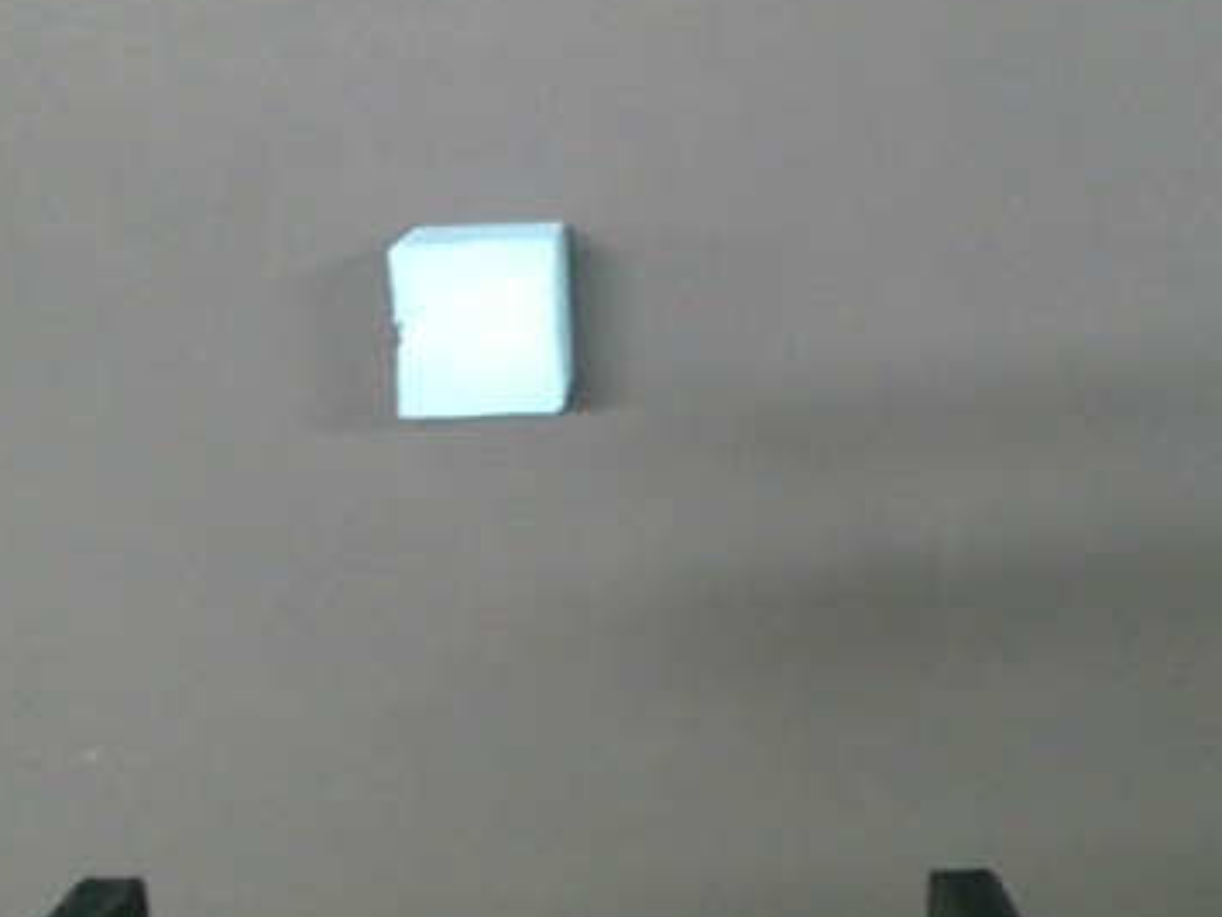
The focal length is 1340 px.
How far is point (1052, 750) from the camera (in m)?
0.584
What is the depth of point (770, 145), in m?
0.514
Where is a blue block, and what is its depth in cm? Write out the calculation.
Pixel: (475, 290)
Endpoints: (476, 228), (485, 413)
Size in pixels = √((485 - 476)² + (413 - 228)²) = 185 px
True size ≈ 6.5 cm
Distance = focal length × true size / size in pixels = 1340 × 6.5 / 185 = 47.1 cm
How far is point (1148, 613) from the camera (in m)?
0.565
